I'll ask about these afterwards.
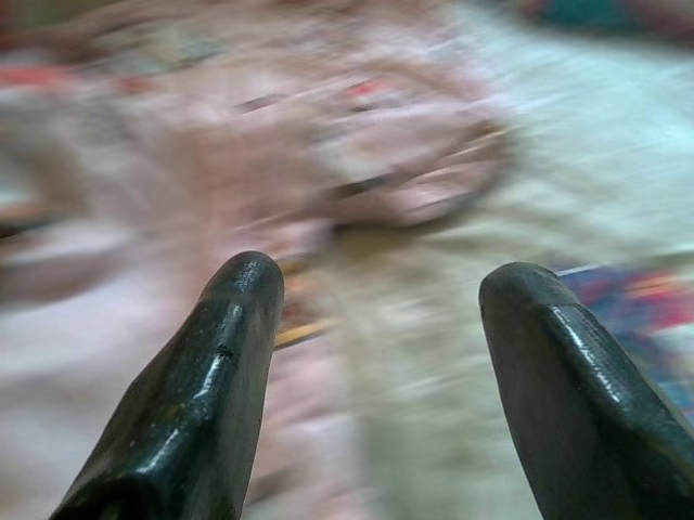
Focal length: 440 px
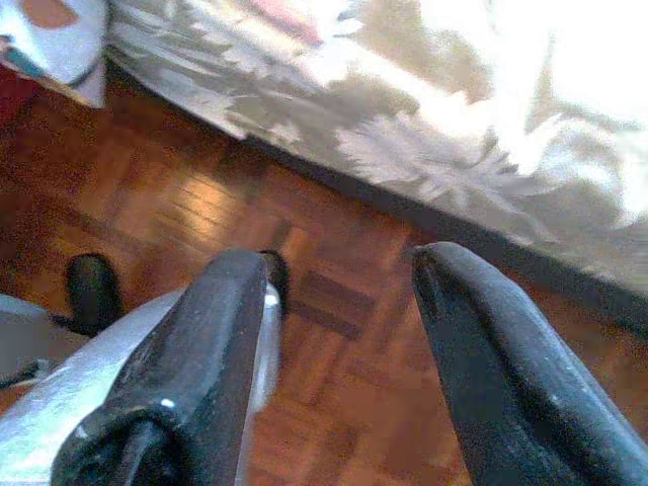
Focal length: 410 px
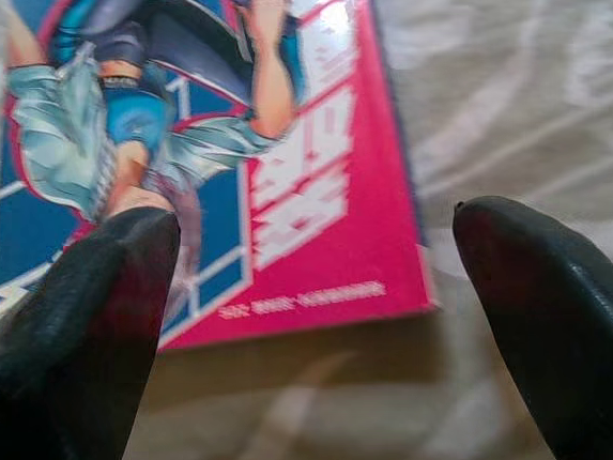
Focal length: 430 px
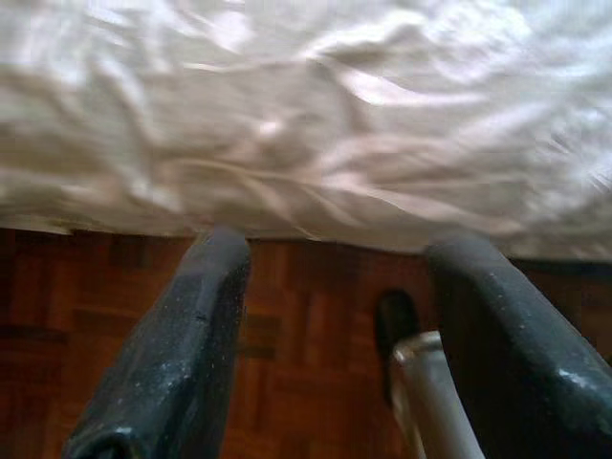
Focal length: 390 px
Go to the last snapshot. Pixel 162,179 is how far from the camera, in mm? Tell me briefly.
The z-distance from the camera to pixel 162,179 is 228 mm.

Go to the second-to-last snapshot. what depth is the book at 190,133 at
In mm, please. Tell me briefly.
The book at 190,133 is at a depth of 138 mm.

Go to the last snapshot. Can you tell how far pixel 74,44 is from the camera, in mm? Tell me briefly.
The image puts pixel 74,44 at a depth of 197 mm.

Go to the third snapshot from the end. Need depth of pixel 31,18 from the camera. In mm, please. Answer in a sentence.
The distance from the camera to pixel 31,18 comes out to 256 mm.

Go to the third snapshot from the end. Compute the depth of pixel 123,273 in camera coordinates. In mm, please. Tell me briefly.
Measured from the camera, pixel 123,273 is 653 mm away.

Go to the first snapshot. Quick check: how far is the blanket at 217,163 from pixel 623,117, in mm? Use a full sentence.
The straight-line distance between the blanket at 217,163 and pixel 623,117 is 585 mm.

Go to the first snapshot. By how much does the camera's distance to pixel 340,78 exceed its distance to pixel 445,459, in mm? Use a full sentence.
Taking pixel 445,459 as the reference, pixel 340,78 is farther away by 325 mm.

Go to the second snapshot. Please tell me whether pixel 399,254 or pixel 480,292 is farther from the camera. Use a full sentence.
In terms of distance to the camera, between pixel 399,254 and pixel 480,292 the larger belongs to pixel 399,254.

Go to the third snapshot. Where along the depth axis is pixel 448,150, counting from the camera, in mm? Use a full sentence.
Relative to the camera, pixel 448,150 sits at a depth of 116 mm.

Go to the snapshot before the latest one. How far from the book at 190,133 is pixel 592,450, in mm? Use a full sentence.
The straight-line distance between pixel 592,450 and the book at 190,133 is 127 mm.

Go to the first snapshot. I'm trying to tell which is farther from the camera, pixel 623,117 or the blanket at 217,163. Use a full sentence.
Given pixel 623,117 and the blanket at 217,163, the farther one from the lens is pixel 623,117.

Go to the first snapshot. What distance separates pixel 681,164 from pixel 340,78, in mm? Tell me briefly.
From pixel 681,164 to pixel 340,78 it is 434 mm.

